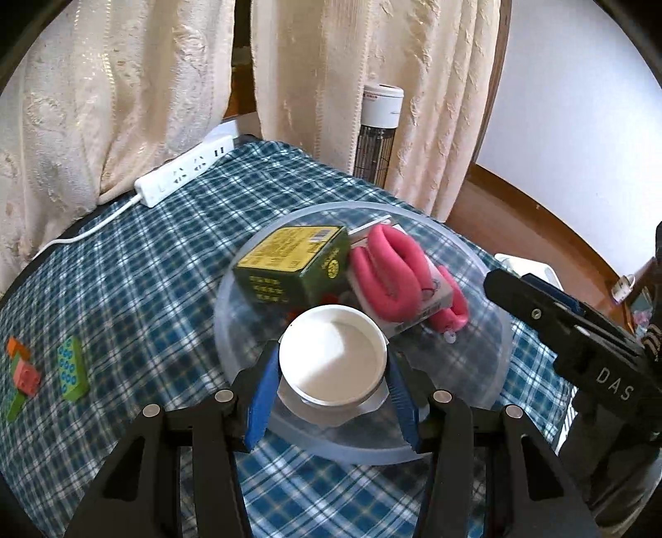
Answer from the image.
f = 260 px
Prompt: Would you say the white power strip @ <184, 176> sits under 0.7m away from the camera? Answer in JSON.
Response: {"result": true}

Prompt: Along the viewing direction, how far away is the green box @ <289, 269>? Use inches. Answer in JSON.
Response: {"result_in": 6.0}

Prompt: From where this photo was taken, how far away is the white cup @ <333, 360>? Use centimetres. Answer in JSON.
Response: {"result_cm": 11.2}

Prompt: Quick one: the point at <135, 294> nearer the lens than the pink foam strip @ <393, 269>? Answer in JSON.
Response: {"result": false}

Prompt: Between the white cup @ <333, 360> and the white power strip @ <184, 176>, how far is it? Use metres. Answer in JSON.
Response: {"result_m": 0.367}

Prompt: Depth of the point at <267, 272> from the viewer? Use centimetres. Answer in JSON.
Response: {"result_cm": 16.0}

